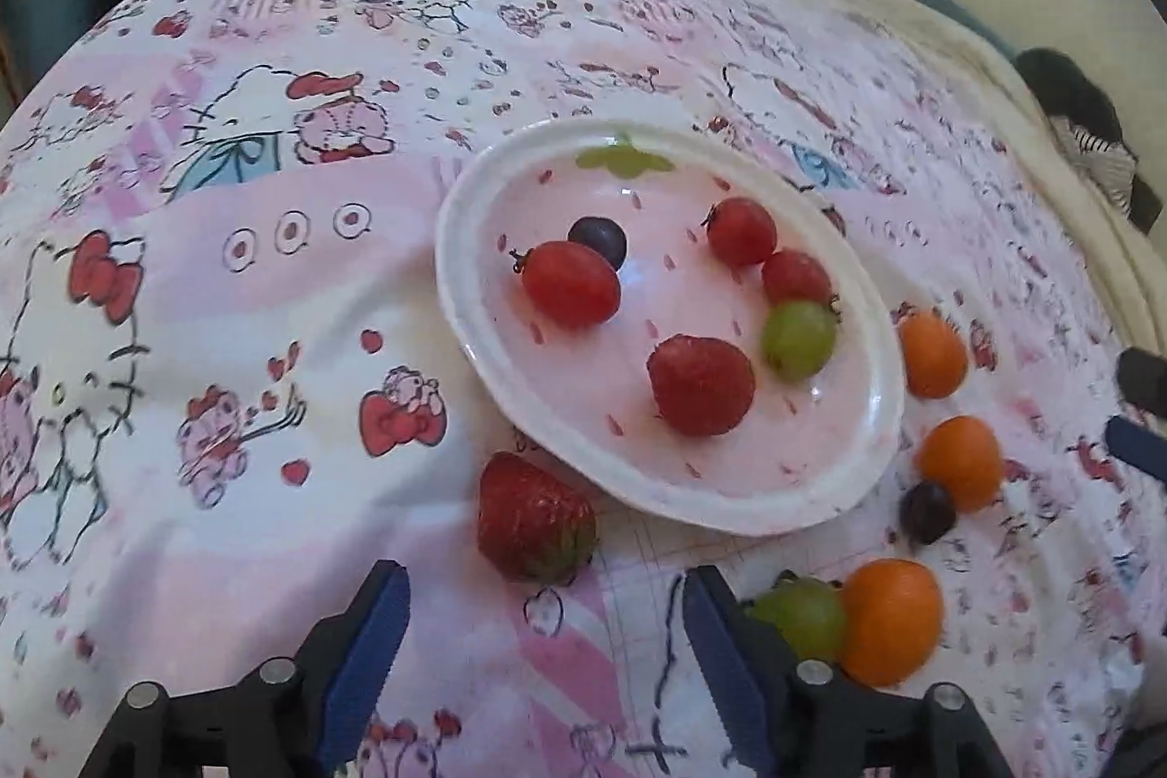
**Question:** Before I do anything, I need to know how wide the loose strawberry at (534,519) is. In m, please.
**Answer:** Best guess: 0.033 m.

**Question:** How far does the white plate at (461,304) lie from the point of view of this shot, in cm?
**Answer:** Roughly 14.6 cm from the viewpoint.

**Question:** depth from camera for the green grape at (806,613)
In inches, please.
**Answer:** The depth is 5.1 in.

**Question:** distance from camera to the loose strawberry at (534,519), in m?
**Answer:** 0.122 m, roughly.

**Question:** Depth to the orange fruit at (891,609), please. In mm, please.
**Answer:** I'd say 120 mm.

